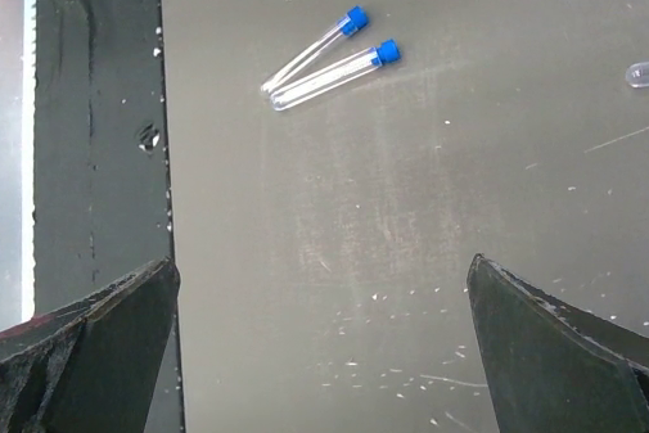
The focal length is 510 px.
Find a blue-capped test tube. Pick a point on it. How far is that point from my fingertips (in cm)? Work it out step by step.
Where the fingertips would meet: at (322, 274), depth: about 14.9 cm
Blue-capped test tube: at (356, 18), depth: about 31.6 cm
Ahead = object depth - fingertip depth = 31.6 - 14.9 = 16.7 cm
Right of the fingertips: about 1.7 cm
Down from the fingertips: about -13.8 cm
Straight-line distance = sqrt(ahead^2 + right^2 + down^2) = sqrt(16.7^2 + 1.7^2 + (-13.8)^2) = 21.7 cm
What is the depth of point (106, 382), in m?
0.103
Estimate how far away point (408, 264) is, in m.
0.293
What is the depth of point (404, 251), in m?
0.294
